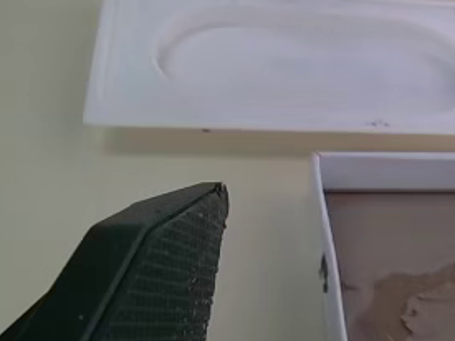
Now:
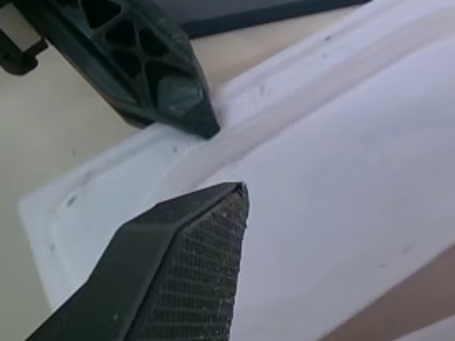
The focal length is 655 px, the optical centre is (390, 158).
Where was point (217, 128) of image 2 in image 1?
moved
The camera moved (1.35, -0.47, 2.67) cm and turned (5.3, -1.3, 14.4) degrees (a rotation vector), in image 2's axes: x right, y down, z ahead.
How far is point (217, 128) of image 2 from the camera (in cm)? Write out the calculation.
Match in image 1: it moved, so can't triangulate
Depth by eye ≈ 18.7 cm
